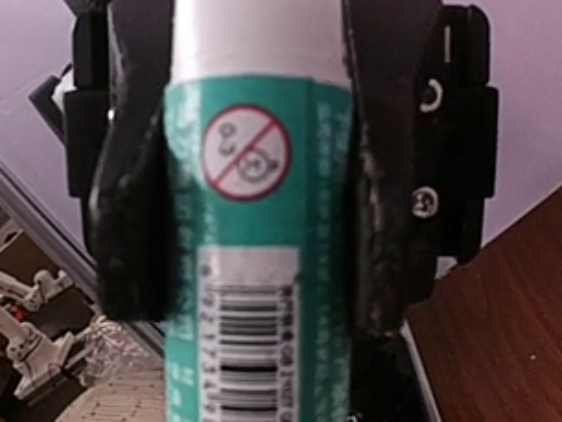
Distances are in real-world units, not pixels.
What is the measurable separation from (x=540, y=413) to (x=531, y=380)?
40 mm

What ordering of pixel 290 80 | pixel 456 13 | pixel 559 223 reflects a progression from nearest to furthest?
pixel 290 80 → pixel 456 13 → pixel 559 223

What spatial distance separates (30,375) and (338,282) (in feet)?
4.676

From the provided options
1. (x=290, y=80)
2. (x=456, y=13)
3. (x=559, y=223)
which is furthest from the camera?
(x=559, y=223)

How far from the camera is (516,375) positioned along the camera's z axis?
53.2cm

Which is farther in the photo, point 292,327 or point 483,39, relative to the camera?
point 483,39

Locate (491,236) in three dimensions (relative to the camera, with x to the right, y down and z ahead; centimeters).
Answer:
(25.8, 3.4, 74.3)

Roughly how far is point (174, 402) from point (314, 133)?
0.035 metres

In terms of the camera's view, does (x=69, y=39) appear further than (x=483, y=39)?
Yes

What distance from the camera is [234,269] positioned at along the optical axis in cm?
6.6

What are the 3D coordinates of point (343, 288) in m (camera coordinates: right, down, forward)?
(0.007, 0.009, 0.070)

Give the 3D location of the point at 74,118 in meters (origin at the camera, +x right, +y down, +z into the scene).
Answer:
(-0.049, -0.022, 0.143)

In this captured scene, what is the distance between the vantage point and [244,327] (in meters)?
0.066

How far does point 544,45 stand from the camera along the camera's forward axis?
2.226 feet

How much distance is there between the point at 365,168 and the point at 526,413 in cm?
50.2

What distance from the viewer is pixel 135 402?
815mm

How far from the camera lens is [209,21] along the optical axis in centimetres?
6.7

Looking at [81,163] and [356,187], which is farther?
[81,163]

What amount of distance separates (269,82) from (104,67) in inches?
3.51

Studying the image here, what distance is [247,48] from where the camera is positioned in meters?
0.066

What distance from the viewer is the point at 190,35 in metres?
0.069

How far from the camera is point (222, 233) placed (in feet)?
0.216
